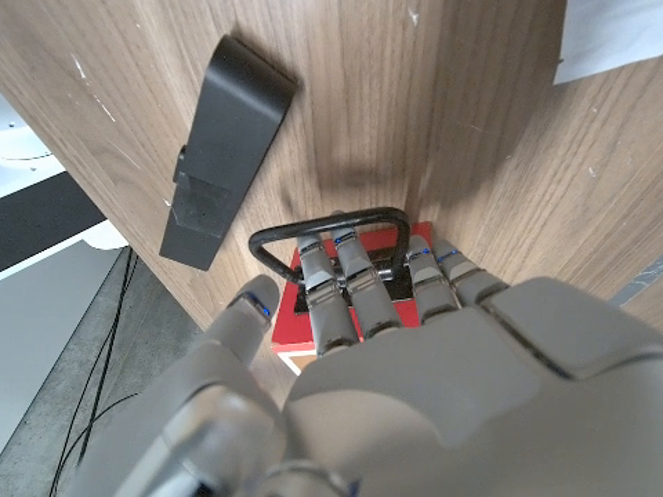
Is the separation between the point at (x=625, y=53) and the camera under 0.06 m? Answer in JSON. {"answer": false}
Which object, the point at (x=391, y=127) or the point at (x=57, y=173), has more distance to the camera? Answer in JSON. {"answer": "point at (x=57, y=173)"}
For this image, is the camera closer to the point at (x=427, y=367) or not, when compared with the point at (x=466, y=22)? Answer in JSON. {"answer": true}
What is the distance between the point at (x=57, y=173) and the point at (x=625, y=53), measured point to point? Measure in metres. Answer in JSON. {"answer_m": 0.607}
